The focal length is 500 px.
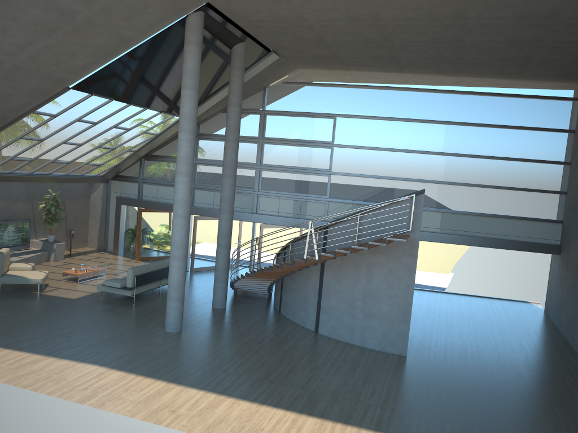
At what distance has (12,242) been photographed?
1646cm

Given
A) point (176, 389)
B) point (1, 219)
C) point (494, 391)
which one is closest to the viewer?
point (176, 389)

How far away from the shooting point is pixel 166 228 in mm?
19252

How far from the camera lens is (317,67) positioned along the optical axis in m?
15.7

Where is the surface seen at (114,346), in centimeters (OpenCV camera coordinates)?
(-347, 258, 993)

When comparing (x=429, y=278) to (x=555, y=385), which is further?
(x=429, y=278)

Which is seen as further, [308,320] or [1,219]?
[1,219]

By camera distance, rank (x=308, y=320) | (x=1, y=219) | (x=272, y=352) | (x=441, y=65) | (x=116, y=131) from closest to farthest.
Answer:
(x=272, y=352), (x=308, y=320), (x=441, y=65), (x=116, y=131), (x=1, y=219)

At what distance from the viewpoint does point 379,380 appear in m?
9.39

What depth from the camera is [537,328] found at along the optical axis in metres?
14.0

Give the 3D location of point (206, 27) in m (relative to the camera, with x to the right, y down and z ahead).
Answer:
(-1.86, -4.26, 11.28)

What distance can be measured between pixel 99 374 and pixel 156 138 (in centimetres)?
1016

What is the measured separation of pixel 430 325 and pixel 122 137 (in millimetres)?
10921

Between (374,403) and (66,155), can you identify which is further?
(66,155)

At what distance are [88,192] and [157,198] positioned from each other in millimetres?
3599

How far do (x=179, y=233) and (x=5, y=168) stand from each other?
7.25m

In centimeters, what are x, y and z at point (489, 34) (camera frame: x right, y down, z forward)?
(440, -399, 1097)

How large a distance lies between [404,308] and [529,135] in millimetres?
8008

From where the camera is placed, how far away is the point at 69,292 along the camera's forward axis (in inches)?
532

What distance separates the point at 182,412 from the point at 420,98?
12009 millimetres

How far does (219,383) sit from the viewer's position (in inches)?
341

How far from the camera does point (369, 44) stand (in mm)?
12623

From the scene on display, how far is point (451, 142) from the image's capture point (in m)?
15.6
